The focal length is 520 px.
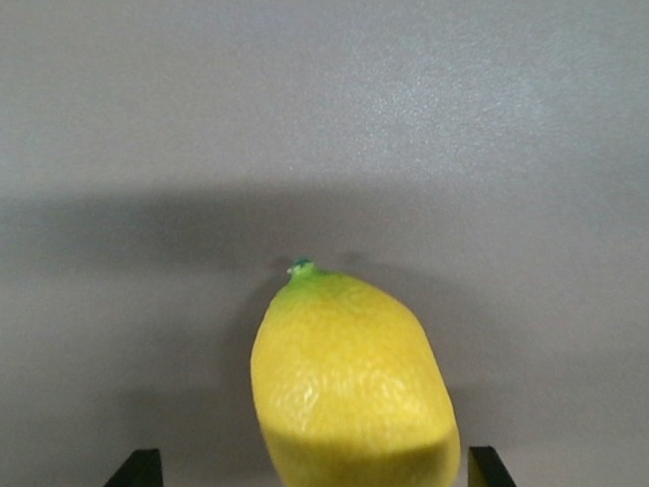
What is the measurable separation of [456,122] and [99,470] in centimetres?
19.2

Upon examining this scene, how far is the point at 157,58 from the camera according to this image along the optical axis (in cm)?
18.3

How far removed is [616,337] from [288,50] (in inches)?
6.28

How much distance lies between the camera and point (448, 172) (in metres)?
0.18

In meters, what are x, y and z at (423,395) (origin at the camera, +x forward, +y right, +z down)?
(0.147, 0.029, 0.044)

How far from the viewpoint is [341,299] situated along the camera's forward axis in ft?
0.53

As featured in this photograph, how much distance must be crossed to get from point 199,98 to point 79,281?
0.265 feet

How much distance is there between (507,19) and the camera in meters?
0.17

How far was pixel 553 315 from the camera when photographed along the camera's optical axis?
189 millimetres

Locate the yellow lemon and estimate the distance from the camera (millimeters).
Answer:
(347,405), 141 millimeters

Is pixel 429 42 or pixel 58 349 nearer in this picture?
pixel 429 42

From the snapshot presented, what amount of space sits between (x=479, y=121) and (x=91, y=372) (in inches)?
6.77

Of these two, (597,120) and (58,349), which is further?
(58,349)

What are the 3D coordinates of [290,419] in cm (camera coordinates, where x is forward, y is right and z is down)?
(14.7, -1.0, 5.0)

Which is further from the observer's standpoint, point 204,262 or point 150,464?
point 204,262

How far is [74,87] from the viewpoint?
0.19m

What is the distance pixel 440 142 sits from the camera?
18.2cm

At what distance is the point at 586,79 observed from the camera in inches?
6.96
